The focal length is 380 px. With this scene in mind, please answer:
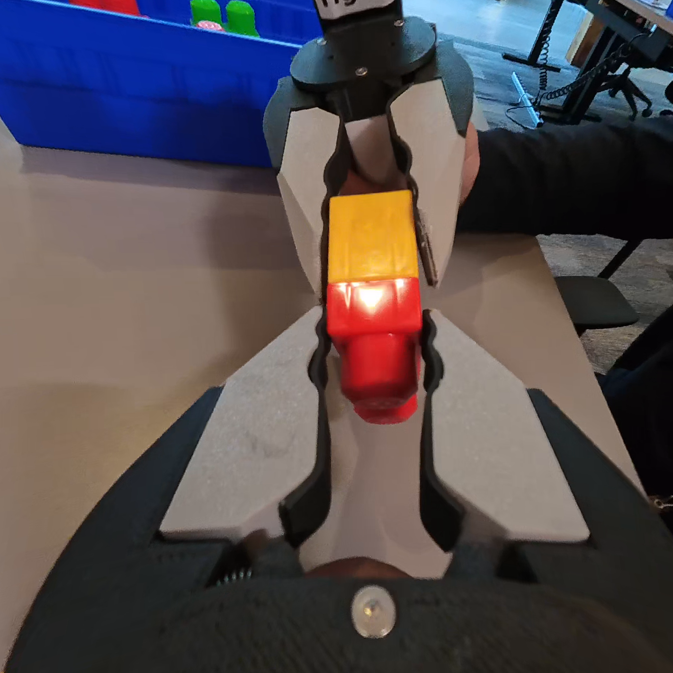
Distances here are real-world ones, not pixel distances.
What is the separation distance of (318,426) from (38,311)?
235mm

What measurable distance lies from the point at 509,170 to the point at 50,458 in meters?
0.358

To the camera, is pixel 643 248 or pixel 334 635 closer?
pixel 334 635

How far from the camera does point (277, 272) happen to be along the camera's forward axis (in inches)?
11.22

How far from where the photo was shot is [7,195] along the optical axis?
1.001ft

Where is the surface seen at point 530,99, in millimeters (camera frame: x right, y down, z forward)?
(1476, -1775, 2751)

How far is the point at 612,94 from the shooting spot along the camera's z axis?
2.910m

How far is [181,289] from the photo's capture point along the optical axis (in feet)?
0.873

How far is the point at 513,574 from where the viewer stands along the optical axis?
2.36 inches

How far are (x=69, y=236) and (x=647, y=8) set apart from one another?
2420 mm

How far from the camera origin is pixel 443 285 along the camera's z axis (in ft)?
0.970

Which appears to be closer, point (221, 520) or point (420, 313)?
point (221, 520)

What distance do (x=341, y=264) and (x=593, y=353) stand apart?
4.922ft

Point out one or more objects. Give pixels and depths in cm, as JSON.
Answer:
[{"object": "yellow block", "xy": [372, 235], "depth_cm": 13.4}, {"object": "green two-stud block", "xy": [242, 18], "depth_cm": 39.5}, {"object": "blue bin", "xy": [120, 87], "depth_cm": 30.4}, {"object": "grey bench", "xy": [95, 309], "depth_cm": 25.0}]

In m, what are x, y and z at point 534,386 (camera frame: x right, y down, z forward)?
(0.136, 0.034, 0.243)

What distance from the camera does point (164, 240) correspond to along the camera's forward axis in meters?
0.293

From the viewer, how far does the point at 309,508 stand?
0.072 metres
